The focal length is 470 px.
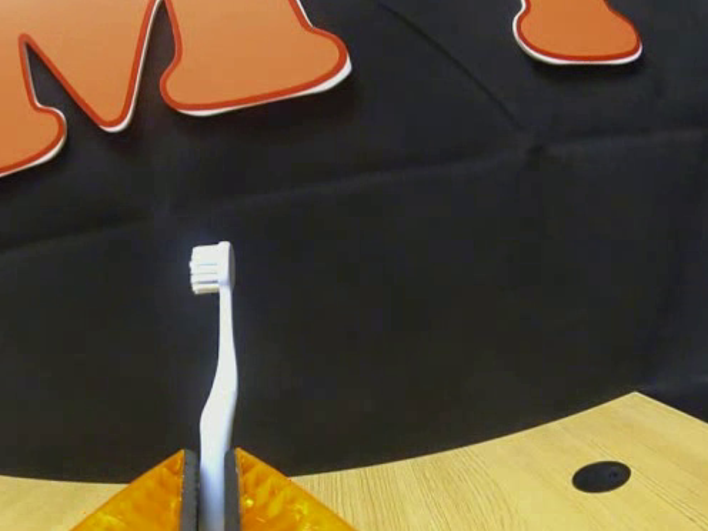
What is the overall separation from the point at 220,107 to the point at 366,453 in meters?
0.408

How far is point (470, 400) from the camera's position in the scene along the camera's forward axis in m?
0.444

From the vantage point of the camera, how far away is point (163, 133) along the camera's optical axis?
0.351 metres

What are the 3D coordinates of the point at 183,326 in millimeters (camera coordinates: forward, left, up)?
(397, 156, -65)

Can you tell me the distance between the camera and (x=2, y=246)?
35.9 cm

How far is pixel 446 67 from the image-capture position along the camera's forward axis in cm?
36.2

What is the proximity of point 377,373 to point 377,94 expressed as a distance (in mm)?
281

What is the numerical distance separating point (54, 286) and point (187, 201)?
0.171m

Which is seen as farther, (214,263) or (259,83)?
(259,83)

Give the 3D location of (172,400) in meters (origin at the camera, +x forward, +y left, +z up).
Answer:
(0.416, 0.176, -0.158)

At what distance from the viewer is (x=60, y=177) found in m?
0.350

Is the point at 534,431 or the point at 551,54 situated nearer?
the point at 551,54

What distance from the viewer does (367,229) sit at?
0.390 m

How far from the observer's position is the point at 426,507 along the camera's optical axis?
368 mm

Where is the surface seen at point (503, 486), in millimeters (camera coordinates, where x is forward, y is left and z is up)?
(377, -162, -229)

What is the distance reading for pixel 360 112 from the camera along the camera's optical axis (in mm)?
365

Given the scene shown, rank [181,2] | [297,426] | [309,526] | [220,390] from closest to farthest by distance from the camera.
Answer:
[309,526]
[220,390]
[181,2]
[297,426]

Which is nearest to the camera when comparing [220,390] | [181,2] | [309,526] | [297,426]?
[309,526]

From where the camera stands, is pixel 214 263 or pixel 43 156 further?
pixel 43 156

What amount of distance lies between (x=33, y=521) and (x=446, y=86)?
0.653 metres

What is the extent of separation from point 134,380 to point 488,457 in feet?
1.261

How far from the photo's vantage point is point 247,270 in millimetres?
390

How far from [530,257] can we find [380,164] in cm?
17.2
